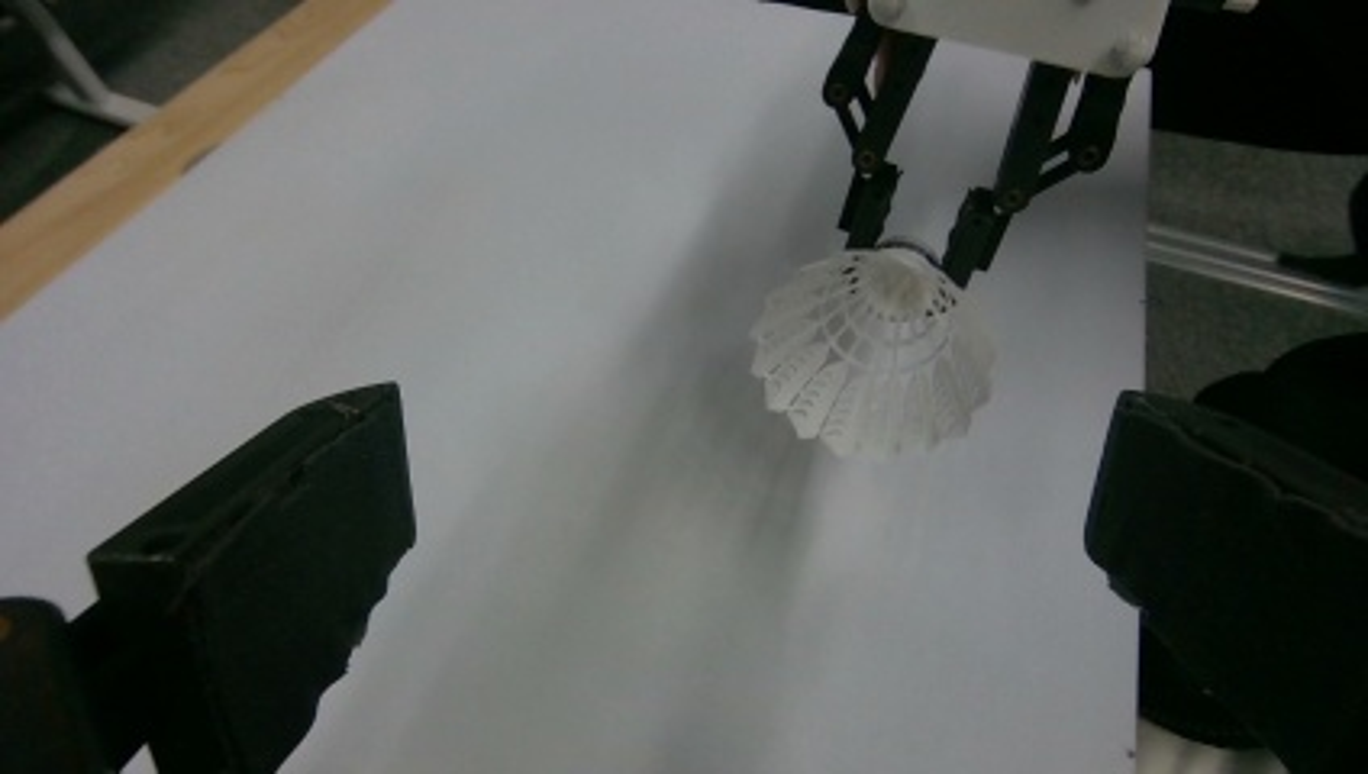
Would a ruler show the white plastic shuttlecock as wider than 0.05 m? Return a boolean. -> True
